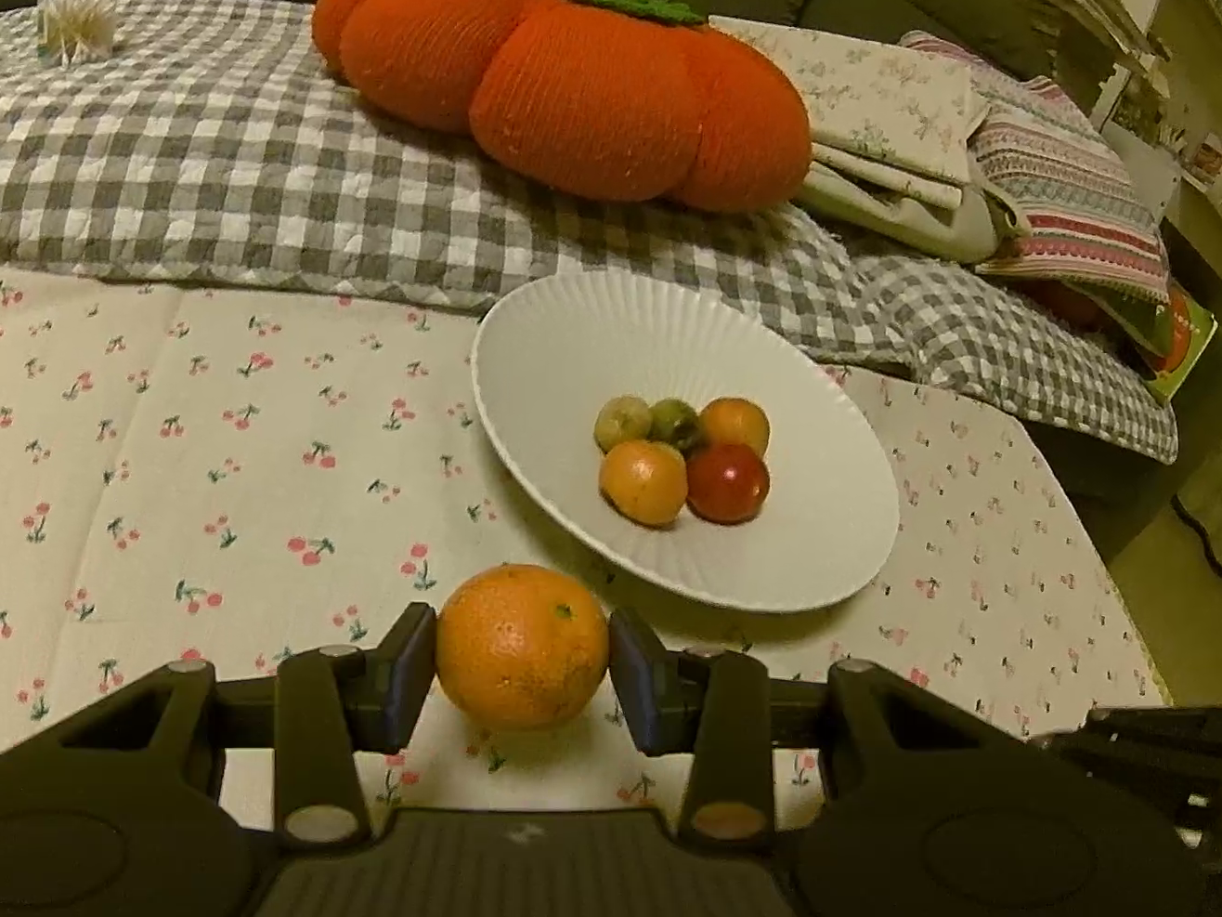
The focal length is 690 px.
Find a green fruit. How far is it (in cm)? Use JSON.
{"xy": [623, 417], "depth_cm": 30.2}
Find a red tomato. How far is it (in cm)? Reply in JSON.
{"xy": [726, 480], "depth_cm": 28.7}
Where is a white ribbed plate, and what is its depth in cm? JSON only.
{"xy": [566, 342], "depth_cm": 33.3}
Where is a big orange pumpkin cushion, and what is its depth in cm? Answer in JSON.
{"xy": [603, 103], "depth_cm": 32.5}
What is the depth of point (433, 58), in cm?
32.4
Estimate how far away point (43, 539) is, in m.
0.21
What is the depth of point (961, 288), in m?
0.52
